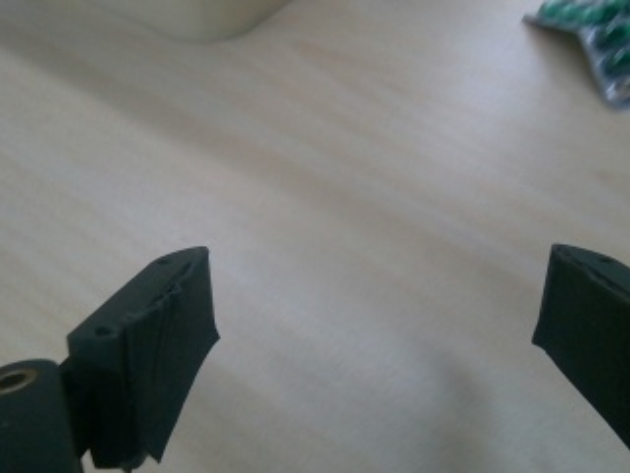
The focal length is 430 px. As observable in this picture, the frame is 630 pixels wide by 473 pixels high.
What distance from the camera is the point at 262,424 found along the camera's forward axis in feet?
0.390

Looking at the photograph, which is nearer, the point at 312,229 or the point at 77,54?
the point at 312,229

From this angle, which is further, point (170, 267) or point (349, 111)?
point (349, 111)

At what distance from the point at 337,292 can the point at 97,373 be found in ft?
0.279

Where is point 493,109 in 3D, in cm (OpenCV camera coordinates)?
(7.9, -5.6, 18.5)

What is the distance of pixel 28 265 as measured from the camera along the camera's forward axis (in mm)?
143

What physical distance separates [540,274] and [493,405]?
49mm

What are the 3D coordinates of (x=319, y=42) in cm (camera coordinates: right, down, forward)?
(0.3, -9.4, 20.7)

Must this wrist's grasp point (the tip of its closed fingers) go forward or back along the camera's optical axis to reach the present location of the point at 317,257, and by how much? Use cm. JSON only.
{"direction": "forward", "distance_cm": 3.4}

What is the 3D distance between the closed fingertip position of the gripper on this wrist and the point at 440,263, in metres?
0.044

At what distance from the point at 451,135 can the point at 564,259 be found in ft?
0.340

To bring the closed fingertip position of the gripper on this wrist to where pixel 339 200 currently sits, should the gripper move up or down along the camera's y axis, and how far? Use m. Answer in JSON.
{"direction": "up", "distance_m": 0.020}

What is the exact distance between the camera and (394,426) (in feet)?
0.389

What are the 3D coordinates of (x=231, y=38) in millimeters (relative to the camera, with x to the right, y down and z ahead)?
(-40, -95, 206)

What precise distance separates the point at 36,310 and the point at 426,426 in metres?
0.122

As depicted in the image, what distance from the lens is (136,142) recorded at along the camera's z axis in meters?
0.171

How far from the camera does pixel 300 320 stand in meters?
0.134

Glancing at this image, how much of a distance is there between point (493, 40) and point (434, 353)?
0.552 feet

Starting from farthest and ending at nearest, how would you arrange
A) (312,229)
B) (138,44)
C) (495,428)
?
1. (138,44)
2. (312,229)
3. (495,428)

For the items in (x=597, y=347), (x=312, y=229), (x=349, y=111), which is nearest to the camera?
(x=597, y=347)

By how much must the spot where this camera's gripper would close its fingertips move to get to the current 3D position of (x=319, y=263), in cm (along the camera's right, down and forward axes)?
(-1.3, 0.3, 3.3)

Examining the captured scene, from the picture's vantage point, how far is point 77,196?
158 millimetres

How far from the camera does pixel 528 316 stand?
136 mm

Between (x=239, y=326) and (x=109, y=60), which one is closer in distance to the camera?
(x=239, y=326)

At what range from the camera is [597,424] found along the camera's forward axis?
119 mm

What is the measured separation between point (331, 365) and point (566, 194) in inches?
4.47

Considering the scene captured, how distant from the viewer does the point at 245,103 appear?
7.24 inches
